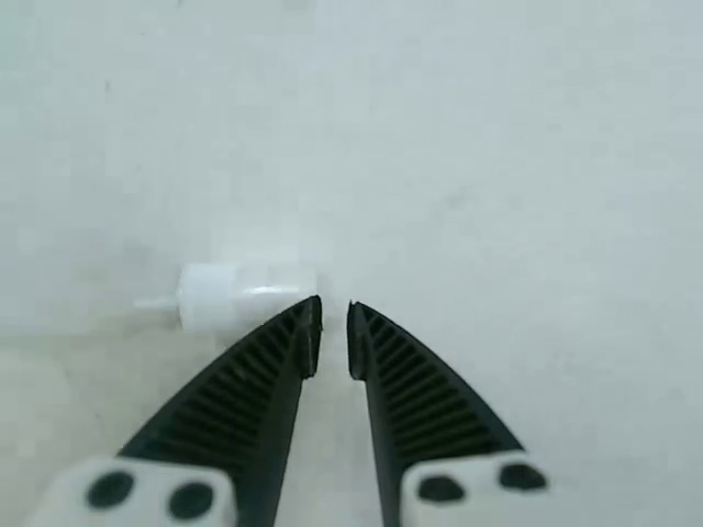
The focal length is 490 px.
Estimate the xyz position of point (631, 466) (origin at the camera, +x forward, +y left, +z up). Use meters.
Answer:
(0.171, -0.093, -0.070)

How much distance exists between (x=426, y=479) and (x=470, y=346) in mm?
91

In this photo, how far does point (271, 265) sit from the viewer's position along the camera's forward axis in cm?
16.1

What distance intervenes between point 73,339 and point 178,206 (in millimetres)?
59

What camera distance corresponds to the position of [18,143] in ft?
0.52

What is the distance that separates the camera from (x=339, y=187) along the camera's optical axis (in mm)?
156

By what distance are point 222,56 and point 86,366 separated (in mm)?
111

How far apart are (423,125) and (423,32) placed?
0.086 feet

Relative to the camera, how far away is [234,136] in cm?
15.3

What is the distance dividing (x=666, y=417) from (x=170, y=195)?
0.594 ft

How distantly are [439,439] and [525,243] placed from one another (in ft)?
0.29

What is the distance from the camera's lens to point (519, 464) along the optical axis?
0.260ft

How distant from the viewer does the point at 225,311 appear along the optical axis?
0.16m

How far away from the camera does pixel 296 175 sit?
0.509ft

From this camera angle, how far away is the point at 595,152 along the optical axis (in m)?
0.15

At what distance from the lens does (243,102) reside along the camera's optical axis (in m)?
0.15

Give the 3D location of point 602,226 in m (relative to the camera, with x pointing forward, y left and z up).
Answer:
(0.160, -0.078, 0.012)

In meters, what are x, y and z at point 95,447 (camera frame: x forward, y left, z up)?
(0.173, 0.092, -0.064)
